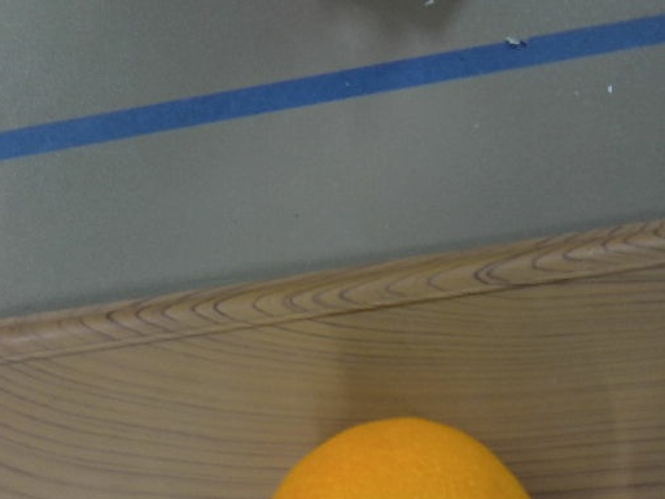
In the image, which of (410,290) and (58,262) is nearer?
(410,290)

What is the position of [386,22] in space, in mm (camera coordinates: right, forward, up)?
(19, 209, 78)

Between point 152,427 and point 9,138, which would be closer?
point 152,427

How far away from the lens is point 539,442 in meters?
0.175

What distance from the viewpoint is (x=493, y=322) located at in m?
0.180

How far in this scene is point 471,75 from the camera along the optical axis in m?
0.205

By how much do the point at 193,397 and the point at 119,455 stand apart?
0.028 meters

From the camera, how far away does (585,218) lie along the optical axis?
19.6 cm

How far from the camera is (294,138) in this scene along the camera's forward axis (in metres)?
0.207

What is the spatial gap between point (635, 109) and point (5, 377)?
0.220 m

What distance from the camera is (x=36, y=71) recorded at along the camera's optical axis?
0.710 ft

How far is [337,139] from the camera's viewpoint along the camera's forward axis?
0.674 feet

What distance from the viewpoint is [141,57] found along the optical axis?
214mm

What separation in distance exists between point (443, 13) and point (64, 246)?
15.2 centimetres

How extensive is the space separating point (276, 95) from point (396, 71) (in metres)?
0.041

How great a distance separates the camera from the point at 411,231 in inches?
7.87

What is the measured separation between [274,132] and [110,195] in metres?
0.059

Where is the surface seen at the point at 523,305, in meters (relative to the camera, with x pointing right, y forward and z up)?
(0.058, 0.180, -0.017)

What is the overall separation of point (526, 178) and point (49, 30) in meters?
0.173

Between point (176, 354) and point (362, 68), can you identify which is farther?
point (362, 68)

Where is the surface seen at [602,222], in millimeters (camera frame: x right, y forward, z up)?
(89, 195, 9)
